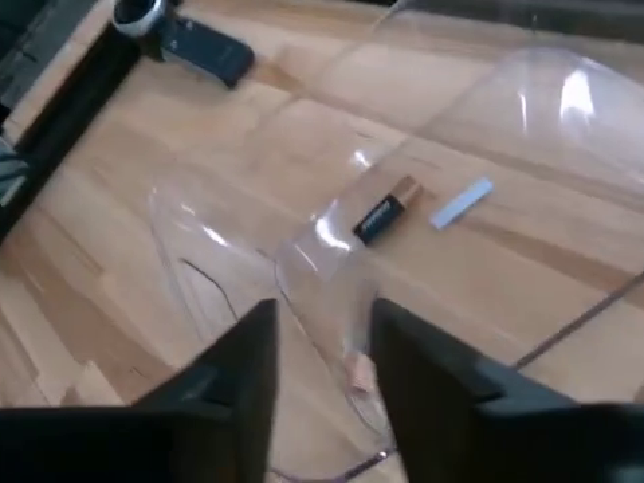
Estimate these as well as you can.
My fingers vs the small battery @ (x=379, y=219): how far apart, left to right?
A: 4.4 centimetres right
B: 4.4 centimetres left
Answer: A
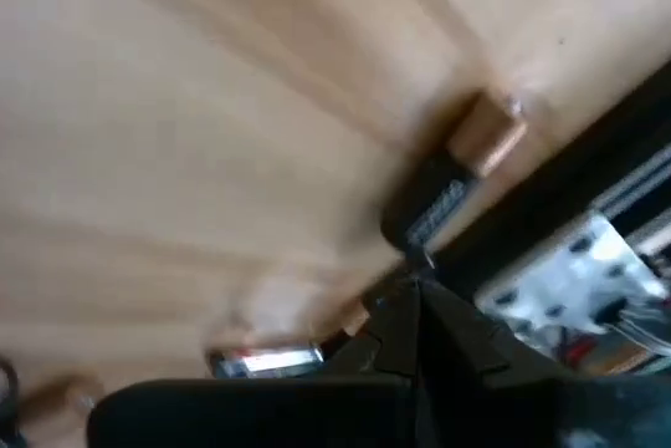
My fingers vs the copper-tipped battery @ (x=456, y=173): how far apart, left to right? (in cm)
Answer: 1.0 centimetres right
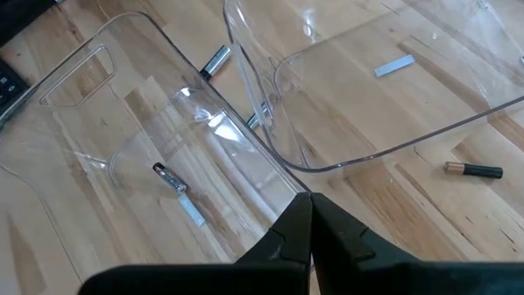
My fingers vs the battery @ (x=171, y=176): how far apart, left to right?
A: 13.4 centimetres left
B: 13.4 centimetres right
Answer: A
